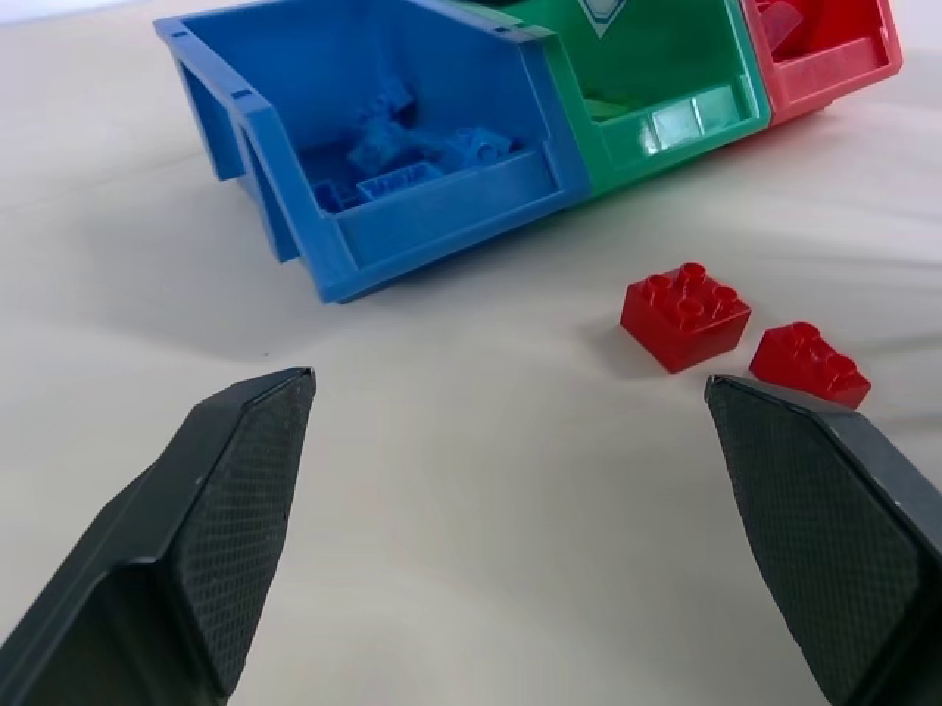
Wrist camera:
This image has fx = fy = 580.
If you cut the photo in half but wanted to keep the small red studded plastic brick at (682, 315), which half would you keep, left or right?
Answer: right
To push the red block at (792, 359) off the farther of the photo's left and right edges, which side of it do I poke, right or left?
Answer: right
